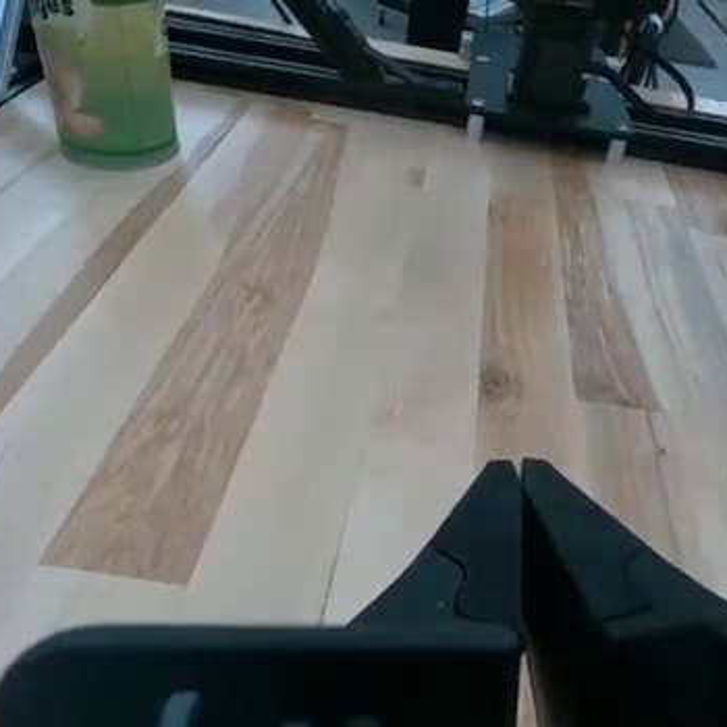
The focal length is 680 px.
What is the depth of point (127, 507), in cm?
22.9
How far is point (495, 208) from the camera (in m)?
0.429
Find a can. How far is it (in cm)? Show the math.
Position in the image: (100, 40)
Endpoints: (49, 88), (169, 75)
Size in pixels = √((169 - 49)² + (88 - 75)²) = 121 px
Physical size ≈ 6.3 cm
Distance = focal length · physical size / size in pixels = 680 · 6.3 / 121 = 35.4 cm
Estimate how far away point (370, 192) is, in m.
0.423
